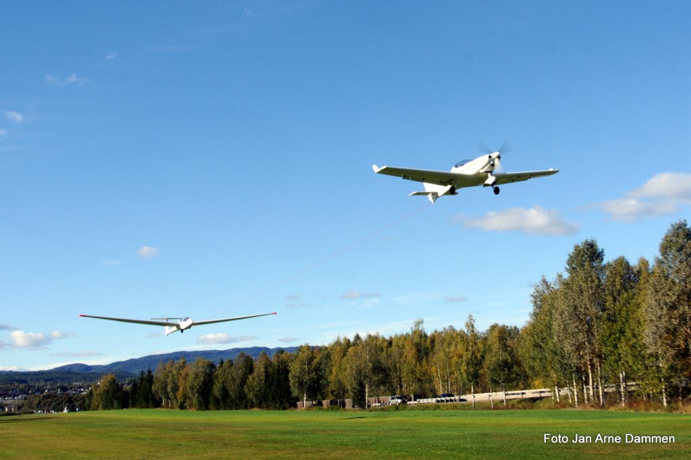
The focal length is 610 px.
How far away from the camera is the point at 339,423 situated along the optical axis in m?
55.5

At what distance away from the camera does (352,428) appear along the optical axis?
1751 inches

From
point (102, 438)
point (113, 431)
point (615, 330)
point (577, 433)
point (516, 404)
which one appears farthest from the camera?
point (516, 404)

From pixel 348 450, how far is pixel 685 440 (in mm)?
14320

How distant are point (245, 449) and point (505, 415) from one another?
3298 centimetres

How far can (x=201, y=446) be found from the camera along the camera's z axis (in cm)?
3300

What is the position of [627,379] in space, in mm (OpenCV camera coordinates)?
(32129, 17084, 69562)

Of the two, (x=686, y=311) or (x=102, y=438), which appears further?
(x=686, y=311)

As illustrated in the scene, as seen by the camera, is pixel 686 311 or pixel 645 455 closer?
pixel 645 455

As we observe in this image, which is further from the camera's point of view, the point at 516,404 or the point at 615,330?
the point at 516,404

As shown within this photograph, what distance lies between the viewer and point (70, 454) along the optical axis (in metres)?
31.9

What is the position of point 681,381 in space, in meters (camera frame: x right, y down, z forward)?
(31.47, 14.20, 57.06)

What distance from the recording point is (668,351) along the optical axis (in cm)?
5406

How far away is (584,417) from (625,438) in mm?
20269

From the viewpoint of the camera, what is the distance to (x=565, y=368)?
234 feet

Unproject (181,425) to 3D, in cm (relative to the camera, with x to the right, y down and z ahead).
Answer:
(-1560, 1858, 5791)

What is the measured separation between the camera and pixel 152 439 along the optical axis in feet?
131

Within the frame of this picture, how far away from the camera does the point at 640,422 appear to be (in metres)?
37.7

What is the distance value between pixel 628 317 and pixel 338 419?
3230 cm

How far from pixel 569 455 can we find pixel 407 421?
99.8 ft

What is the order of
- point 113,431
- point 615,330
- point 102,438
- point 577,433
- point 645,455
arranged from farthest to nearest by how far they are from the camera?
point 615,330
point 113,431
point 102,438
point 577,433
point 645,455

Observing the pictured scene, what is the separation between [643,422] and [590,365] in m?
34.9

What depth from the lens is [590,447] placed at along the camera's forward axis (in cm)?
2519
